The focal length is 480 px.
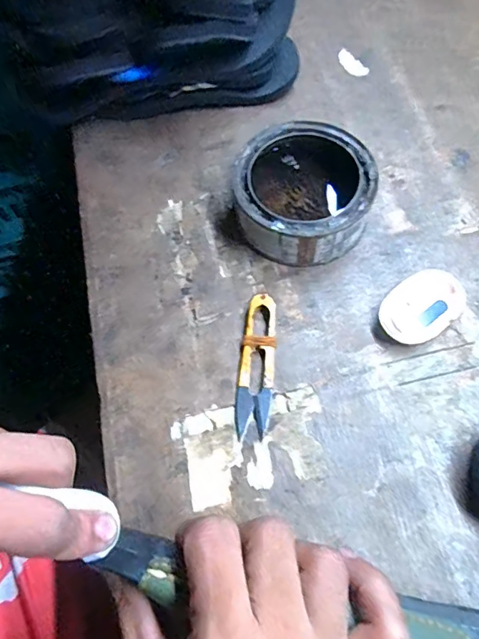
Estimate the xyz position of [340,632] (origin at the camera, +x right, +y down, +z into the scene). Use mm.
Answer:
(38, 118, 181)

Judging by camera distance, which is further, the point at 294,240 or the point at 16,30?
the point at 16,30

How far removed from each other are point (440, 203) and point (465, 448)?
0.629 feet

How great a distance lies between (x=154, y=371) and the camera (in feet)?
1.109

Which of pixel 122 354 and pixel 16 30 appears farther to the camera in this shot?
pixel 16 30

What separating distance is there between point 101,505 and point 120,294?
0.186 meters

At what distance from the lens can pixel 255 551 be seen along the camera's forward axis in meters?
0.194

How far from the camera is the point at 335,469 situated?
0.305 m

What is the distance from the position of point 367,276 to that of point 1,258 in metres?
0.535

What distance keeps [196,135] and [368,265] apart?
0.194m

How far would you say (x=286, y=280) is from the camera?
36.4cm

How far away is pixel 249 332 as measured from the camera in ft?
1.112

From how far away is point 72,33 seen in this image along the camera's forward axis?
387 millimetres

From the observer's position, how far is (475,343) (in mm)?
335

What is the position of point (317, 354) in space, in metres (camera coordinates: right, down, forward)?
(0.055, 0.024, 0.338)

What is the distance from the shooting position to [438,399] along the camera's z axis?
32.1 cm

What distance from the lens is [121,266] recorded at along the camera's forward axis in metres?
0.373

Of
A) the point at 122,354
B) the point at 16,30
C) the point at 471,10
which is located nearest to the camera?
the point at 122,354

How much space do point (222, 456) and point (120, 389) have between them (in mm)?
85

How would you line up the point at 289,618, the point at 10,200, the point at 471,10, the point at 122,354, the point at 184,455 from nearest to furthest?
the point at 289,618, the point at 184,455, the point at 122,354, the point at 471,10, the point at 10,200

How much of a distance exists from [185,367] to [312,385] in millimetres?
89

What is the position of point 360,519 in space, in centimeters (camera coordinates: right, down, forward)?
(7.4, 12.2, 29.3)

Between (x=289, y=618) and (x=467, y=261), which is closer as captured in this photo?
(x=289, y=618)
